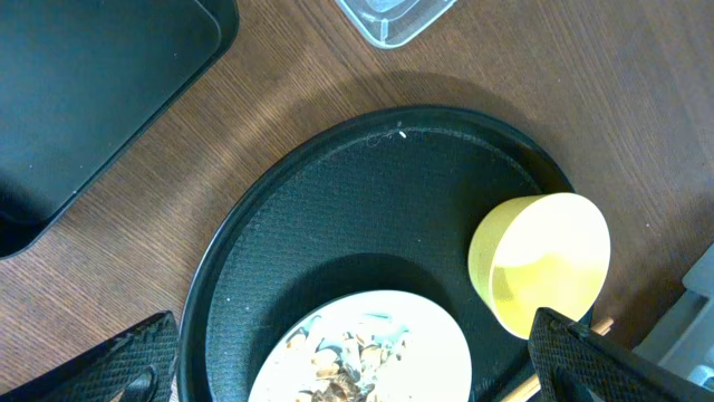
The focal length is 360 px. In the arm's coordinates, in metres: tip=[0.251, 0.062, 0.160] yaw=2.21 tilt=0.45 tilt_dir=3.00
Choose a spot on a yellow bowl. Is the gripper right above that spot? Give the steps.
Yellow bowl: at (539, 251)
Spot straight below the gripper: (278, 215)
Gap right in the picture: about 0.229 m
Gap up in the picture: about -0.043 m
Picture right, in the arm's axes = (cos(yaw), sin(yaw)) = (cos(2.21), sin(2.21)) = (-0.597, 0.803)
Picture up, in the arm's axes = (-sin(yaw), cos(yaw)) = (-0.803, -0.597)
Move = gap right * picture right + gap up * picture up = 0.229 * (-0.597, 0.803) + (-0.043) * (-0.803, -0.597) = (-0.102, 0.210) m
Goal = tip + move = (0.251, 0.062) + (-0.102, 0.210) = (0.149, 0.272) m
Length of the move = sqrt((-0.102)^2 + 0.210^2) = 0.233 m
Lined up (within 0.02 m)? 0.233 >= 0.02, so no
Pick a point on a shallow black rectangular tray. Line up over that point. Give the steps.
Shallow black rectangular tray: at (103, 57)
Spot straight below the gripper: (278, 215)
Gap right in the picture: about -0.099 m
Gap up in the picture: about 0.098 m
Picture right, in the arm's axes = (cos(yaw), sin(yaw)) = (cos(2.21), sin(2.21)) = (-0.597, 0.803)
Picture up, in the arm's axes = (-sin(yaw), cos(yaw)) = (-0.803, -0.597)
Move = gap right * picture right + gap up * picture up = -0.099 * (-0.597, 0.803) + 0.098 * (-0.803, -0.597) = (-0.020, -0.138) m
Goal = tip + move = (0.251, 0.062) + (-0.020, -0.138) = (0.231, -0.076) m
Length of the move = sqrt((-0.020)^2 + (-0.138)^2) = 0.139 m
Lined up before moving (within 0.02 m)? 0.139 >= 0.02, so no
